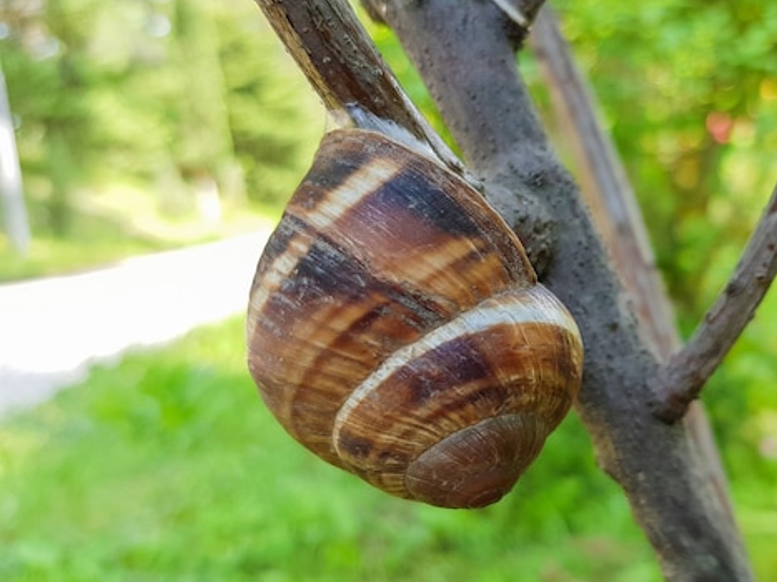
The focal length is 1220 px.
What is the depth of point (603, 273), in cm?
13.4
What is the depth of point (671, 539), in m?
0.135
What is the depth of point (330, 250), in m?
0.118
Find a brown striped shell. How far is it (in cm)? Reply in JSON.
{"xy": [406, 330], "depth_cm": 11.9}
